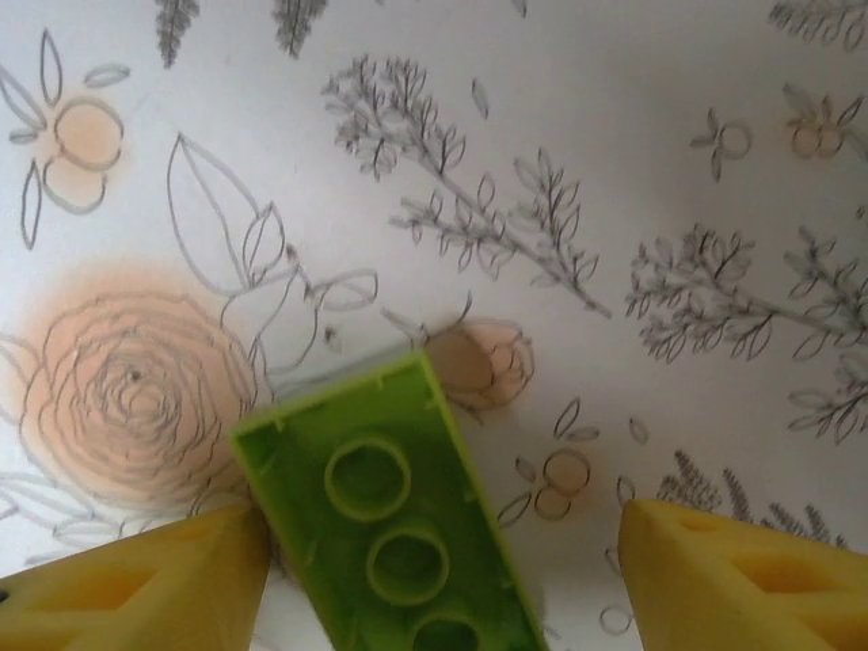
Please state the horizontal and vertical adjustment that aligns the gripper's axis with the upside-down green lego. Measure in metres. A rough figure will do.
0.01 m to the left; 0.00 m up.
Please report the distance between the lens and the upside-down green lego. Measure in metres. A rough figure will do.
0.09 m.
